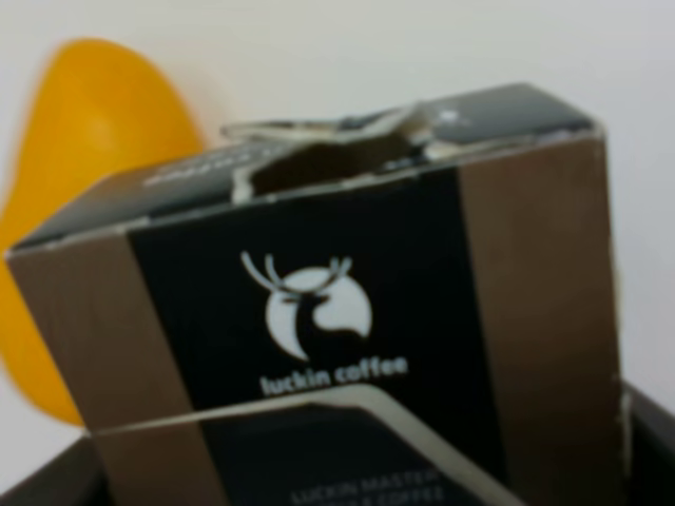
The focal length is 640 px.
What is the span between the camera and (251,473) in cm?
8.1

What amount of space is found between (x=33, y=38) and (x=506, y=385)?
9.39 inches

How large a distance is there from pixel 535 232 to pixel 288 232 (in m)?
0.026

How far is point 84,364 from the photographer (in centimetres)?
7.6

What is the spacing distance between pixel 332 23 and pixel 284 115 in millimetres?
34

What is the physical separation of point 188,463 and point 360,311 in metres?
0.030

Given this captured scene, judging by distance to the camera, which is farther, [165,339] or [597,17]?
[597,17]

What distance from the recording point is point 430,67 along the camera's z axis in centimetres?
20.2

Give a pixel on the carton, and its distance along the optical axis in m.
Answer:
(317,306), 0.071 m

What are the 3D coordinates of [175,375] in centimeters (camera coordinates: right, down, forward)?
(-1.9, 1.5, 7.6)

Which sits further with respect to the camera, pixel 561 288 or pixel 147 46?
pixel 147 46

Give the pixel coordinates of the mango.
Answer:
(97, 116)

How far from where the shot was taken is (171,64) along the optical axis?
0.232m

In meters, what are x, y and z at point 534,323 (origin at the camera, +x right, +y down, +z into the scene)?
(0.022, 0.008, 0.071)

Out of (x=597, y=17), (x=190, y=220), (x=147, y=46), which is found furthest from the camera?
(x=147, y=46)

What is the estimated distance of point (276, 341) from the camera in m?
0.073

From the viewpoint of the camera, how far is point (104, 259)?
7.0cm

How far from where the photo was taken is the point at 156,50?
233 mm

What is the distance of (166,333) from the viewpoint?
7.3 centimetres
